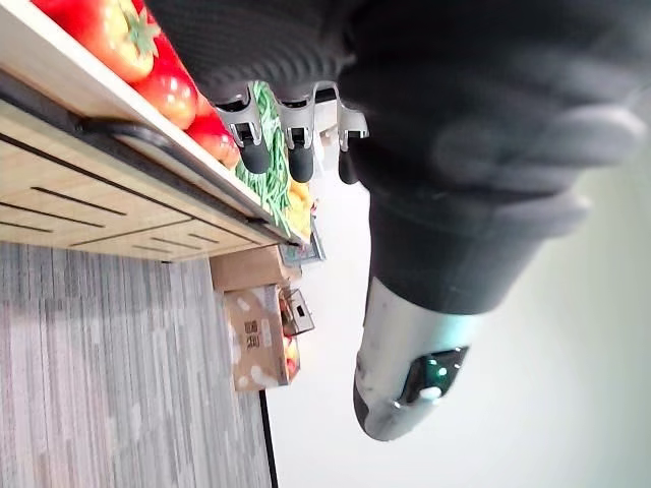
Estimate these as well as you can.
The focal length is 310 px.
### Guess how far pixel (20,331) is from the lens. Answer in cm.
65.1 centimetres

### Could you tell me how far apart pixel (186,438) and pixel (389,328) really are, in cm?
131.1 centimetres

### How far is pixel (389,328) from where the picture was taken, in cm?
8.5 centimetres

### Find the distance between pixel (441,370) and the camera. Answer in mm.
84 millimetres

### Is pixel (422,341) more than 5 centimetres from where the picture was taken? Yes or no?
Yes

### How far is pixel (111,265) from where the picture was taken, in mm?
910 millimetres

